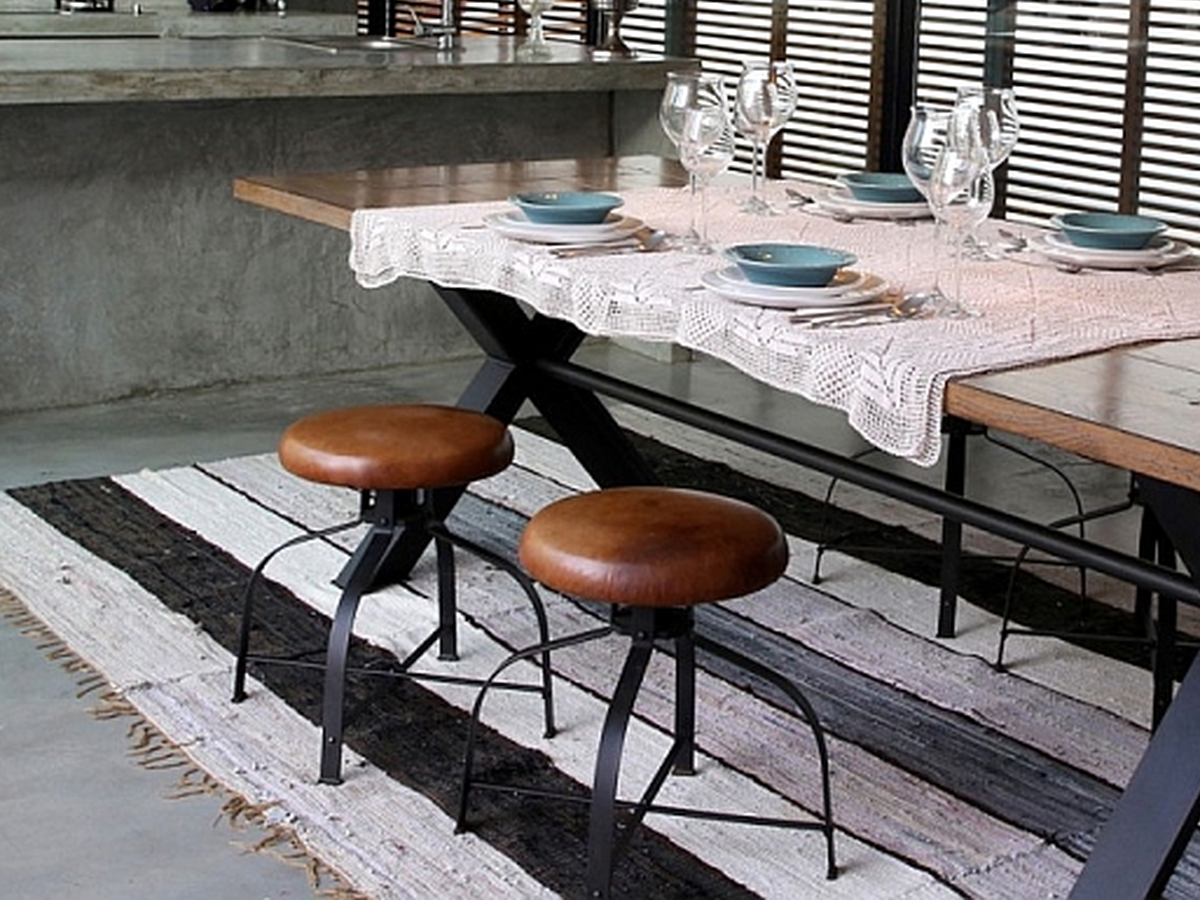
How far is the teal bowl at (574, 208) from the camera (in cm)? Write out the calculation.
Edges: (512, 203), (622, 203)
Real size: about 17.7 cm
Size in pixels = 622 - 512 = 110 px
Focal length: about 1880 px
Distance from the camera = focal length * real size / size in pixels = 1880 * 17.7 / 110 = 302.5 cm
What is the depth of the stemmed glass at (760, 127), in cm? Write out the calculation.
Edges: (766, 60), (766, 214)
Real size: about 25.4 cm
Size in pixels = 214 - 60 = 154 px
Distance from the camera = focal length * real size / size in pixels = 1880 * 25.4 / 154 = 310.1 cm
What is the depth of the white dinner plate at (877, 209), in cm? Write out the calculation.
Edges: (812, 205), (931, 213)
Real size: about 20.9 cm
Size in pixels = sqrt((931 - 812)^2 + (213 - 205)^2) = 119 px
Distance from the camera = focal length * real size / size in pixels = 1880 * 20.9 / 119 = 330.2 cm
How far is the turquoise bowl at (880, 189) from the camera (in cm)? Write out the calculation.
Edges: (840, 186), (919, 190)
Real size: about 14.2 cm
Size in pixels = sqrt((919 - 840)^2 + (190 - 186)^2) = 79 px
Distance from the camera = focal length * real size / size in pixels = 1880 * 14.2 / 79 = 337.9 cm
